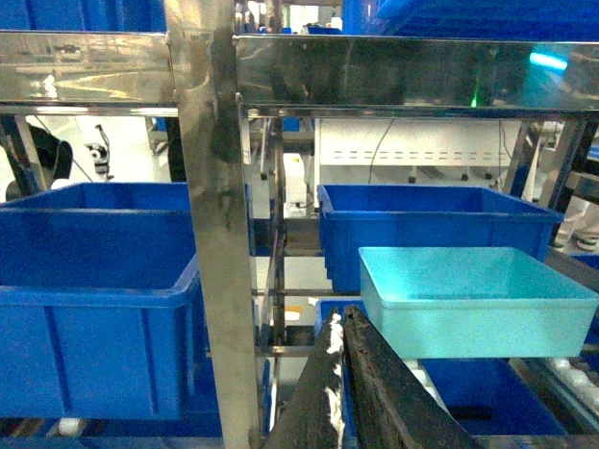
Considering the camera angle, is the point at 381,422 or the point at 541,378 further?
the point at 541,378

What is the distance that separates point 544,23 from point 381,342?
0.259 meters

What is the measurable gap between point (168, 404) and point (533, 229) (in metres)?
0.729

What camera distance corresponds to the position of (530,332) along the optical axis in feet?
1.832

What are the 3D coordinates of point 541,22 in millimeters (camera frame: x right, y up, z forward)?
(151, 126, 240)

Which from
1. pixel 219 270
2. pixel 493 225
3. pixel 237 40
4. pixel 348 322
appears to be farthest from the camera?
pixel 493 225

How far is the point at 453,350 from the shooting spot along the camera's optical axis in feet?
1.860

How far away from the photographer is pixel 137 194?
1.017 meters

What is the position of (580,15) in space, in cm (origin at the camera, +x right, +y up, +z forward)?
(16.7, 12.4, 23.0)

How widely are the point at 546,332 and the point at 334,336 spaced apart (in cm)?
60.9

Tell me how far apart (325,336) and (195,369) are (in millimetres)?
459

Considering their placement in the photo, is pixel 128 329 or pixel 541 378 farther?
pixel 541 378

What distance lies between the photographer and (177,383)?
43.4cm

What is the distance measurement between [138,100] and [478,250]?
0.690 metres

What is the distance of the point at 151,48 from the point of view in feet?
0.721

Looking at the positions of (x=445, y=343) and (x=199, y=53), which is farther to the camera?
(x=445, y=343)

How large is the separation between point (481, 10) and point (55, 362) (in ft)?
1.634

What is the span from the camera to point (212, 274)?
281mm

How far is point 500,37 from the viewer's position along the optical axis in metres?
0.270

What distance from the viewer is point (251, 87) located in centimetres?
22.7

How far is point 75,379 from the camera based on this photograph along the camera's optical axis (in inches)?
17.09

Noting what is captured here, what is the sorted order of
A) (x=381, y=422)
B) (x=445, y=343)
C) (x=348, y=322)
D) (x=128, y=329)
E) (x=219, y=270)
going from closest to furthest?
1. (x=381, y=422)
2. (x=348, y=322)
3. (x=219, y=270)
4. (x=128, y=329)
5. (x=445, y=343)

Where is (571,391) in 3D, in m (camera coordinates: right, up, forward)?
(0.382, -0.236, 0.530)
